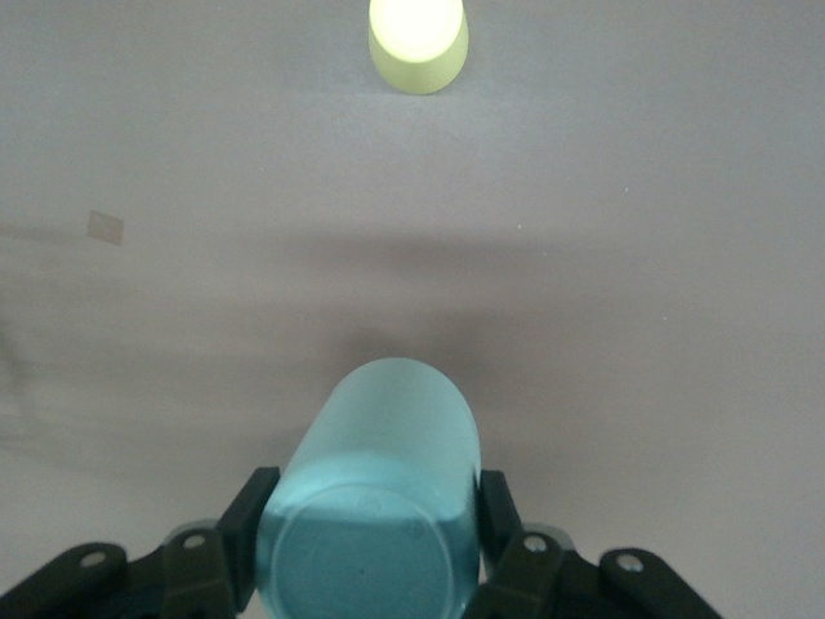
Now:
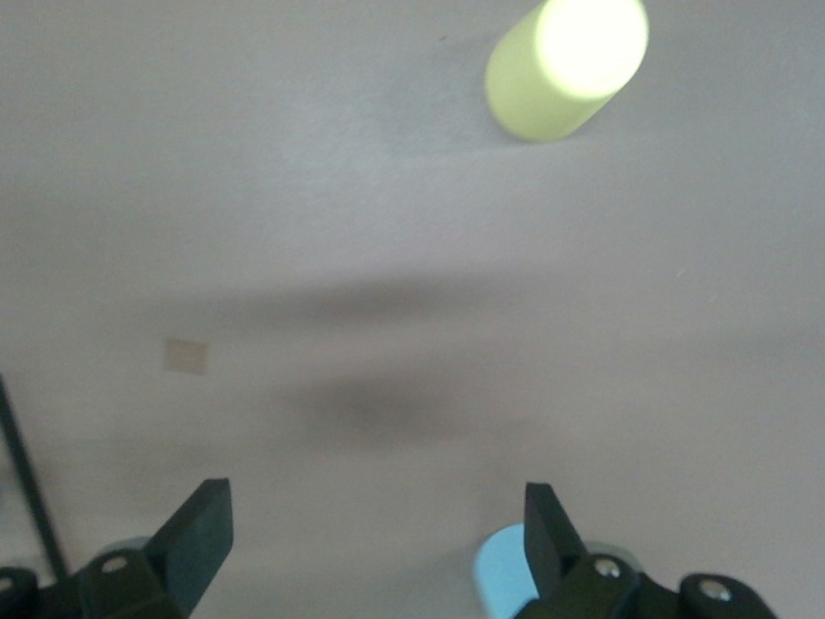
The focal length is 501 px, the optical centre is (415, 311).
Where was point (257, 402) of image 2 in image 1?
[159, 276]
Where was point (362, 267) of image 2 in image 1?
[252, 178]
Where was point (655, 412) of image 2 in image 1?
[484, 340]
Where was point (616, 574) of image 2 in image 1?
on the gripper
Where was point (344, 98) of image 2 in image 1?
[248, 31]
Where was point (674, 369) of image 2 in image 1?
[505, 308]
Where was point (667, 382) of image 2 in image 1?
[497, 317]
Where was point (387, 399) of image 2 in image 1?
[263, 290]
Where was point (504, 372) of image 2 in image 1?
[361, 285]
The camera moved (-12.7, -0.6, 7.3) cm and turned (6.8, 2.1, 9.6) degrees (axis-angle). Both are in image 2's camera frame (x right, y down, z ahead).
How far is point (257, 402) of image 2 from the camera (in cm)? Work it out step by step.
Same point in image 1: (159, 276)
Lens distortion: small
With the camera's turn undone = (159, 276) rotated by (-6.8, -2.1, -9.6) degrees = (137, 381)
Disparity in x = 137 − 257 = -120 px
Pixels from centre = 137 − 415 = -278 px
Depth = (focal length × move right − pixels from centre × move ahead) / disparity = (501 × (-12.7) − (-278) × 7.3) / (-120) = (-6362.7 − (-2029.4)) / (-120) = -4333.3 / (-120) = 36.1 cm
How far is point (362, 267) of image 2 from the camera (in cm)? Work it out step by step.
Same point in image 1: (252, 178)
Lens distortion: small
With the camera's turn undone = (252, 178) rotated by (-6.8, -2.1, -9.6) degrees = (220, 268)
Disparity in x = 220 − 362 = -142 px
Pixels from centre = 220 − 415 = -195 px
Depth = (focal length × move right − pixels from centre × move ahead) / disparity = (501 × (-12.7) − (-195) × 7.3) / (-142) = (-6362.7 − (-1423.5)) / (-142) = -4939.2 / (-142) = 34.8 cm
